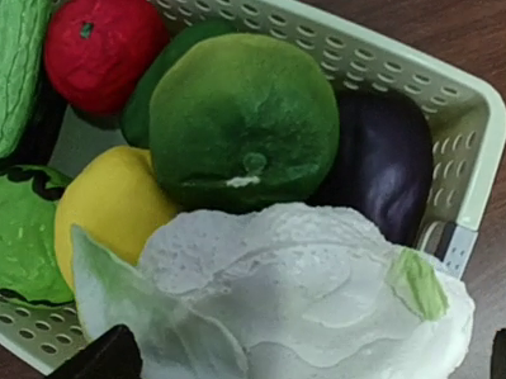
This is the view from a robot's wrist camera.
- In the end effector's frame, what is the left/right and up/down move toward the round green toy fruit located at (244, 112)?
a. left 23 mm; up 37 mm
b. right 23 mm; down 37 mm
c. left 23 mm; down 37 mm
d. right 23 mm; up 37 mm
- a
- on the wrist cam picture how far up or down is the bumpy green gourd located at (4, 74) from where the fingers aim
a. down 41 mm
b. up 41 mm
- b
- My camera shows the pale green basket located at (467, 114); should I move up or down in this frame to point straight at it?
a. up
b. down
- a
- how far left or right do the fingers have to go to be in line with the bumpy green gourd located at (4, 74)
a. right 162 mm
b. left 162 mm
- b
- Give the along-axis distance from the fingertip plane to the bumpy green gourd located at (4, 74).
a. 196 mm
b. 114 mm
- b
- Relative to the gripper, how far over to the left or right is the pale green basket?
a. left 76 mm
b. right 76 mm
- b
